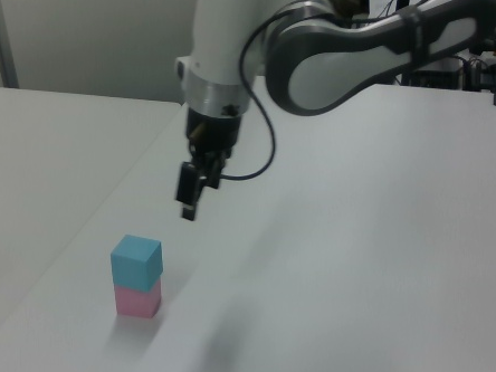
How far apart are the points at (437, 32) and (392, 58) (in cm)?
5.2
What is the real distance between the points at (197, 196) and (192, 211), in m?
0.033
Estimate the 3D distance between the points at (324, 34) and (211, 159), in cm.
25.3
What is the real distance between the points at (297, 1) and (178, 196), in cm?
28.9
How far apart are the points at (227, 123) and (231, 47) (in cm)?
11.0
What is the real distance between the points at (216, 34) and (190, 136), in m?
0.156
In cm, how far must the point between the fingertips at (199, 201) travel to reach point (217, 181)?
4.6
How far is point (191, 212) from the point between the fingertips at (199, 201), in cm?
5.1
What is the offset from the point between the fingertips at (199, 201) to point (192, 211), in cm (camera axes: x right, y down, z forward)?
-1.2, 1.8, -4.7
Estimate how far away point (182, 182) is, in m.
0.916
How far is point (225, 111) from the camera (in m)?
0.861
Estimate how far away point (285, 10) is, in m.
0.794
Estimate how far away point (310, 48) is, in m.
0.727
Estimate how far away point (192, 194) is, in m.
0.921
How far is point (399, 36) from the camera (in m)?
0.726
